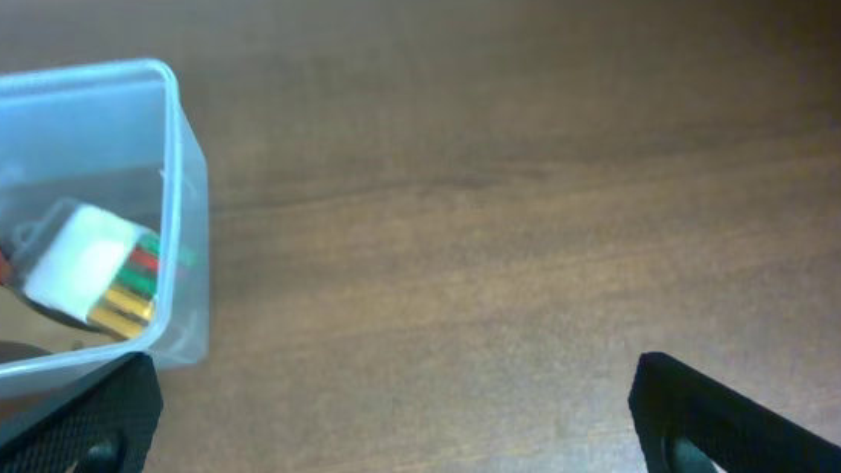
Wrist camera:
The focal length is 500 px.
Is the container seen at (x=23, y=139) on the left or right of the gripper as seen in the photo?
left
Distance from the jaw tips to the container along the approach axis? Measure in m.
around 0.260 metres
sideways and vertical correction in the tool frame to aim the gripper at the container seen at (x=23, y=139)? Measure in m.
left: 0.260 metres / down: 0.036 metres
